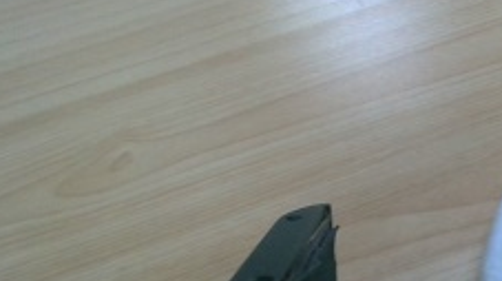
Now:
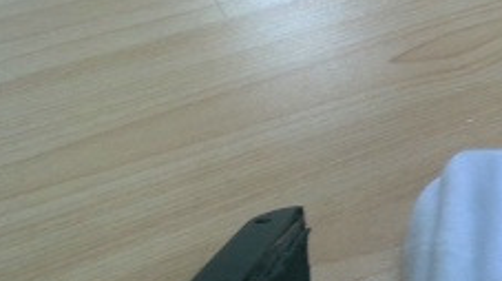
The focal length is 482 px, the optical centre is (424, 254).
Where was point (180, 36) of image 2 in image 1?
[325, 23]
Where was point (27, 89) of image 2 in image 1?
[209, 69]
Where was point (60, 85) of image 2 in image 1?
[233, 64]
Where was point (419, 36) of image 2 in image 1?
out of view
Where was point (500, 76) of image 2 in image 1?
out of view
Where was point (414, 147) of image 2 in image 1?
out of view
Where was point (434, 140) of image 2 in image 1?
out of view
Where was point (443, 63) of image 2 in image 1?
out of view
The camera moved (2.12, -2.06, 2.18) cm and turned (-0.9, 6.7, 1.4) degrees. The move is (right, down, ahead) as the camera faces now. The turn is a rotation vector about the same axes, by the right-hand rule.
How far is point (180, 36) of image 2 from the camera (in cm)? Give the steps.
In image 1: (325, 23)
Lens distortion: small
Corrected for the turn = (325, 23) rotated by (0.9, -6.7, -1.4) degrees = (257, 9)
Shift in x = 257 - 180 = 77 px
Pixels from centre = 257 - 424 = -167 px
Depth = (focal length * move right - pixels from centre * move ahead) / shift = (482 * 2.12 - (-167) * 2.18) / 77 = (1021.84 - (-364.06)) / 77 = 1385.9 / 77 = 18.0 cm
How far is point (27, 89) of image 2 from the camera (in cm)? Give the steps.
In image 1: (209, 69)
Lens distortion: too large to triangulate
Depth ≈ 15.8 cm
